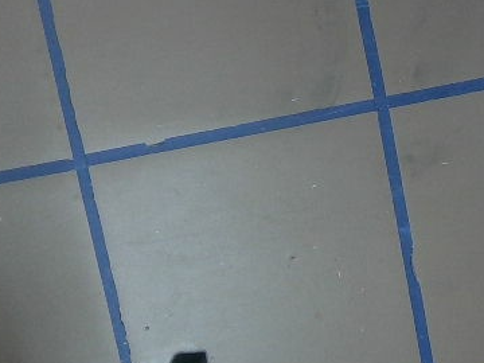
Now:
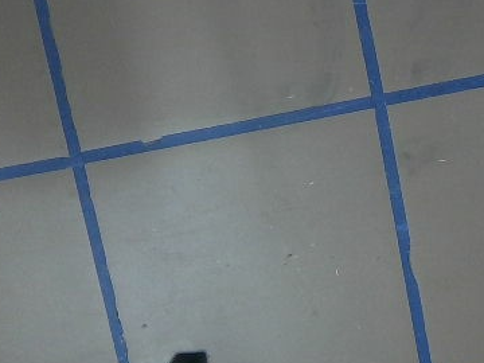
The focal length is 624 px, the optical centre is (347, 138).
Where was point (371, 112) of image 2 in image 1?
[374, 114]
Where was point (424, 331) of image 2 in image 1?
[426, 333]
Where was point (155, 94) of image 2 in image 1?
[158, 97]
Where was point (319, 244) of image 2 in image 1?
[321, 246]
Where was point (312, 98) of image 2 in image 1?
[315, 101]
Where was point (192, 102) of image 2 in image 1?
[196, 105]
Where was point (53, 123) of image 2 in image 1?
[56, 125]
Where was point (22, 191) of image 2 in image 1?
[25, 193]
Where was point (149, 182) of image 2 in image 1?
[153, 184]
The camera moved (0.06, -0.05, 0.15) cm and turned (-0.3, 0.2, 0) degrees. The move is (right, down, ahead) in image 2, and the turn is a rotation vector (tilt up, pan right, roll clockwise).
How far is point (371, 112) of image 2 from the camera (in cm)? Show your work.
Match in image 1: (374, 114)
Lens distortion: small
Corrected for the turn = (374, 114) rotated by (0.3, -0.2, 0) degrees = (372, 111)
Disparity in x = 372 − 371 = 1 px, too small to triangulate
Estimated depth ≈ 49.0 cm
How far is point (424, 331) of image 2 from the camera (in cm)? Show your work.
Match in image 1: (426, 333)
Lens distortion: small
Corrected for the turn = (426, 333) rotated by (0.3, -0.2, 0) degrees = (424, 329)
Disparity in y = 329 − 331 = -2 px, too small to triangulate
Estimated depth ≈ 51.0 cm
